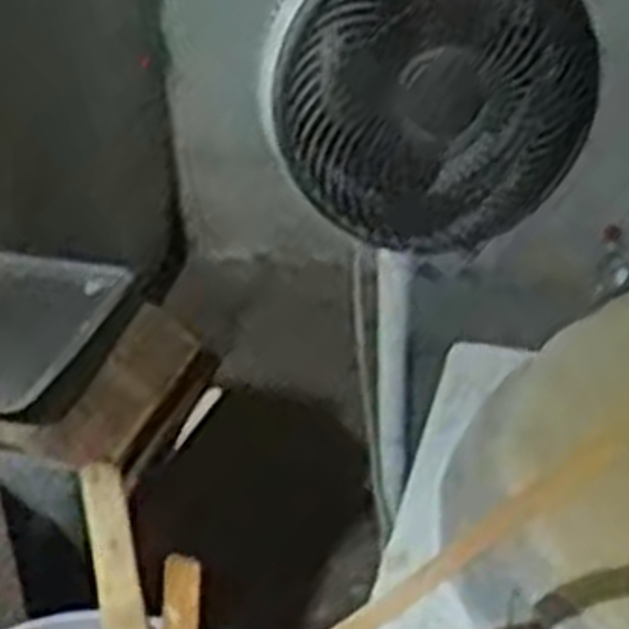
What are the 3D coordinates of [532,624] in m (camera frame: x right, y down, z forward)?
(0.166, 0.237, 1.036)

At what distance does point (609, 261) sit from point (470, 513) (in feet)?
5.330

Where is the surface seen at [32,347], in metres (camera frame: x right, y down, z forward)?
(-0.351, 0.041, 1.673)

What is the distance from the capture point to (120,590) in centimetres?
105.2

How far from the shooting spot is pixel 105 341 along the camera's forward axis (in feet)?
5.670

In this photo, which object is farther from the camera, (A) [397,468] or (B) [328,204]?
(A) [397,468]

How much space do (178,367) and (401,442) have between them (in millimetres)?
362

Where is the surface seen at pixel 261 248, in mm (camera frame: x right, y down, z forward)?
(-116, -143, 2936)

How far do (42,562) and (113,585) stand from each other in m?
0.384

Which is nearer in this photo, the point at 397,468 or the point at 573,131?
the point at 573,131

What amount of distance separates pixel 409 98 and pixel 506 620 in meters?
0.463

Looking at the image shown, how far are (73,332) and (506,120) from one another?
0.698 meters

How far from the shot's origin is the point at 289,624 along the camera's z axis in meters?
1.898

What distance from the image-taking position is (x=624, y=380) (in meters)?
1.285

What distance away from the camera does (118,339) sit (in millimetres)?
1734

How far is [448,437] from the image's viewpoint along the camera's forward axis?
120.3 centimetres

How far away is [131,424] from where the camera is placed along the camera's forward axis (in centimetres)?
174.9

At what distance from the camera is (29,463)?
1.406 metres

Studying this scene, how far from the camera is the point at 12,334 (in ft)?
5.450

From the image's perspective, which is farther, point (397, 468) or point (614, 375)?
point (397, 468)

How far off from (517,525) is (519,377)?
0.790 ft
